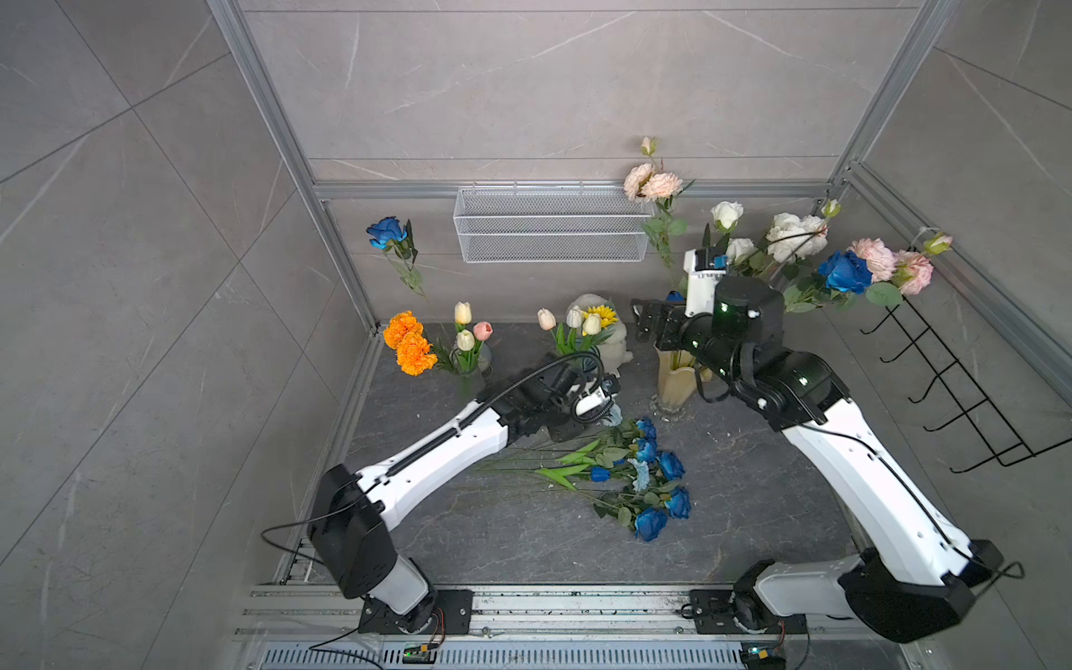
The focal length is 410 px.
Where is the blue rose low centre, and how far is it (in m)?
(679, 504), 0.836 m
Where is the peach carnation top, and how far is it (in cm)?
(641, 181), 82.2 cm
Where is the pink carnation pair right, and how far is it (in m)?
(912, 272), 0.664 m
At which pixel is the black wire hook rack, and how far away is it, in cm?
(1007, 448), 59.0 cm
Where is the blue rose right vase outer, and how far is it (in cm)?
(843, 271), 61.0 cm
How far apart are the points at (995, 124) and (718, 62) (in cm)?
43.3
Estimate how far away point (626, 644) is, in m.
0.724
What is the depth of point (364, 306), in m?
1.197
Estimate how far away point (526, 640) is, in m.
0.730
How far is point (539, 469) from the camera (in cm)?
91.7
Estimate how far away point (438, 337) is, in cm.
83.5
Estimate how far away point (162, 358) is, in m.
0.597
